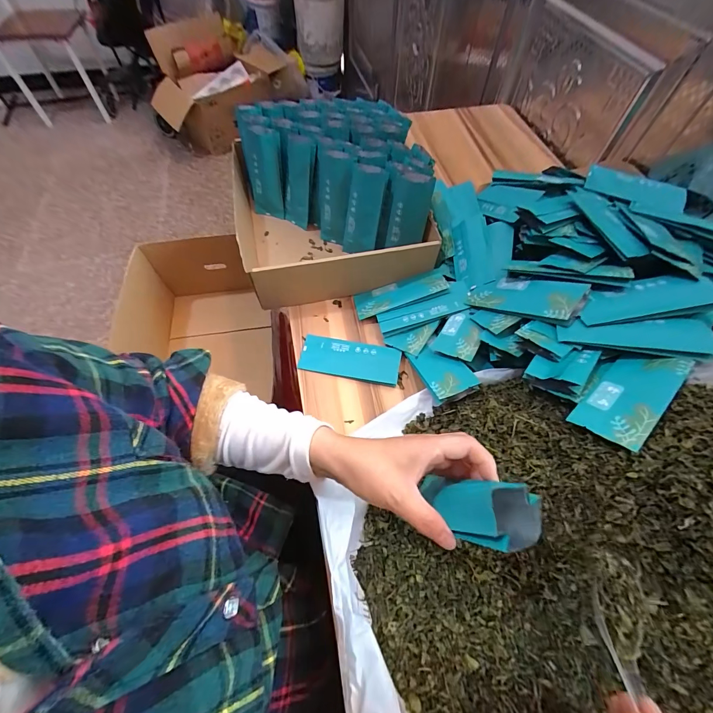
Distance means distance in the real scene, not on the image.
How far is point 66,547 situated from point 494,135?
1.061 meters

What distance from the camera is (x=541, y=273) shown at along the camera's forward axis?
0.421 metres

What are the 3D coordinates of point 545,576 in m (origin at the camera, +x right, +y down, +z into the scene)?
(0.165, 0.192, 0.293)

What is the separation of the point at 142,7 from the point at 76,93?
2.292ft

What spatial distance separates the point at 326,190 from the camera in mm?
524

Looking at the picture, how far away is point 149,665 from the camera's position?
0.501ft

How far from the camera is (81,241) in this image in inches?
57.96

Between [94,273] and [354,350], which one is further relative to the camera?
[94,273]

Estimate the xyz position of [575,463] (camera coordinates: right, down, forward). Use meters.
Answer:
(0.196, 0.096, 0.302)

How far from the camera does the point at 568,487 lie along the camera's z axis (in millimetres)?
302

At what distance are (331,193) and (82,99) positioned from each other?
221.3cm

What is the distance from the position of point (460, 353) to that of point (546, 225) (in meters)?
0.203

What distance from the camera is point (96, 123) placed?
1.787m

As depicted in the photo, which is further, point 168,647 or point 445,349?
point 445,349

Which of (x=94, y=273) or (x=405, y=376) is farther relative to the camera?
(x=94, y=273)

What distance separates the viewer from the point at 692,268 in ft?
1.198

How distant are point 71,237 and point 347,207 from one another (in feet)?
5.239

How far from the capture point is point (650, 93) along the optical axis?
0.542 meters

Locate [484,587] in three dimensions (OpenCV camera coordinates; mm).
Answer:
(117, 211, 308)

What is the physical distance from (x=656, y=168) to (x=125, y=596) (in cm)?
98.8

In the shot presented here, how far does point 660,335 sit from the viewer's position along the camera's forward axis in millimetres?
354

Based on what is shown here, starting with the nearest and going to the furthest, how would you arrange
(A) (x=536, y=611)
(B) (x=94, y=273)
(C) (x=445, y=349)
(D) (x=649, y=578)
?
1. (D) (x=649, y=578)
2. (A) (x=536, y=611)
3. (C) (x=445, y=349)
4. (B) (x=94, y=273)

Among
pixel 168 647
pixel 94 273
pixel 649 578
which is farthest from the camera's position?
pixel 94 273
